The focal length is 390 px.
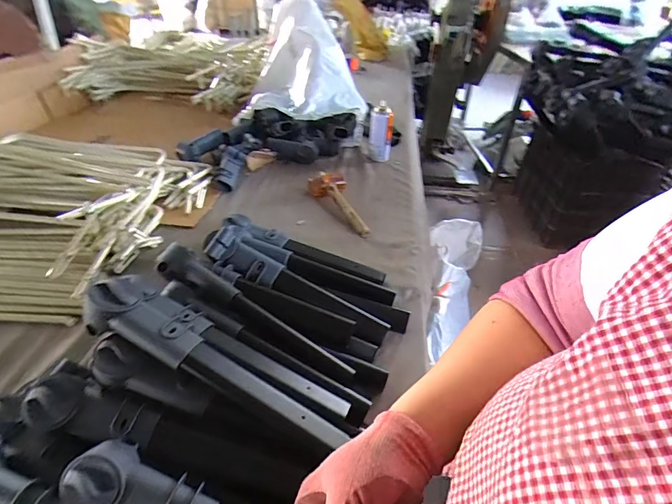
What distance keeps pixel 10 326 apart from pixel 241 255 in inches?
18.29

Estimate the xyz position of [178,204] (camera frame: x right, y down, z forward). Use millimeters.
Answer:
(-421, -127, 1029)

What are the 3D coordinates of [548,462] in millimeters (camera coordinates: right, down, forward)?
(103, 102, 186)

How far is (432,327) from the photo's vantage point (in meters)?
1.001

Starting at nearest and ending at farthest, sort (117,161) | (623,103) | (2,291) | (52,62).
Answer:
(2,291) < (117,161) < (52,62) < (623,103)

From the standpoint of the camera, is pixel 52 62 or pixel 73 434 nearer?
pixel 73 434

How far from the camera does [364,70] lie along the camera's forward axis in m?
2.200

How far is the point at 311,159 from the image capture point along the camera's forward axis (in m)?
1.263

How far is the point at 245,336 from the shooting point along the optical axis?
0.612 m

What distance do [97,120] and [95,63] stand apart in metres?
0.327

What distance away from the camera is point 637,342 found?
0.596ft

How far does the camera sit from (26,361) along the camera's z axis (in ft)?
2.286

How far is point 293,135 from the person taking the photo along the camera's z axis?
126.6 centimetres

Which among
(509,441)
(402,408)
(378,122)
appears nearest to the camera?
(509,441)

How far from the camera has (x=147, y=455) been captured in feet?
1.567

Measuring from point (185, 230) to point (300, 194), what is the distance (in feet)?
1.133

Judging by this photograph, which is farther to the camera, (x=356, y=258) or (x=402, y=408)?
(x=356, y=258)

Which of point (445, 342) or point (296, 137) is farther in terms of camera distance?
point (296, 137)

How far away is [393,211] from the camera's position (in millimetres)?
1031

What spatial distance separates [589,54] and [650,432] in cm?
262.3

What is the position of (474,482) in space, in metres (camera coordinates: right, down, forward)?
(0.087, 0.146, 0.244)

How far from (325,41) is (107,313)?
1.365m

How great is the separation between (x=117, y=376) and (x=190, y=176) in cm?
68.3
